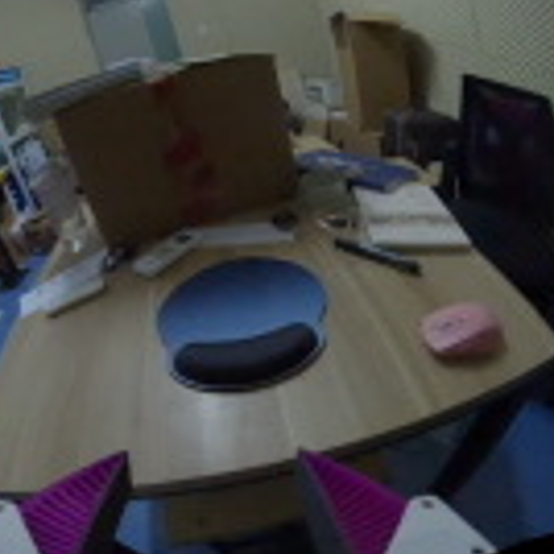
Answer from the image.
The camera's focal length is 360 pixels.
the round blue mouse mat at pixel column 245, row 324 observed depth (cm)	45
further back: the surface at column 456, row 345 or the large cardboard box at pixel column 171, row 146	large cardboard box at pixel column 171, row 146
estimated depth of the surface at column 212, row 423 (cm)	34
